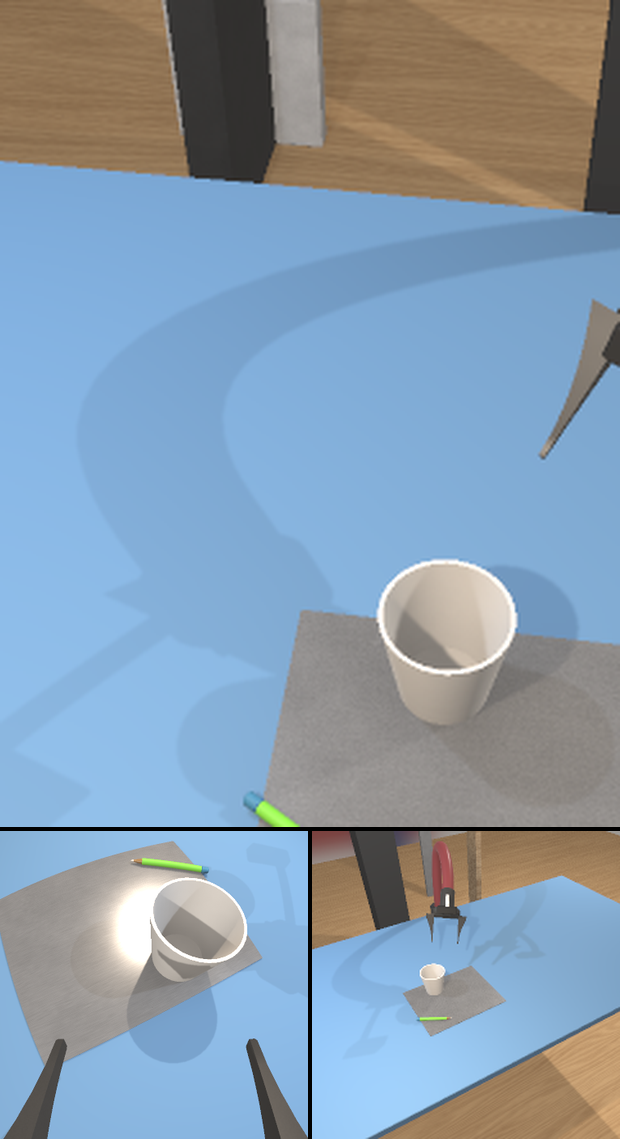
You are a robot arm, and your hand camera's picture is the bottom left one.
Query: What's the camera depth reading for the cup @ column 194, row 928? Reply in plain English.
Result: Seen from the camera, the cup @ column 194, row 928 lies at a depth of 257 millimetres.
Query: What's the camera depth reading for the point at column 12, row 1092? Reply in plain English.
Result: Seen from the camera, the point at column 12, row 1092 lies at a depth of 197 millimetres.
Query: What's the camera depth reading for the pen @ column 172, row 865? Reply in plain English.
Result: Seen from the camera, the pen @ column 172, row 865 lies at a depth of 304 millimetres.
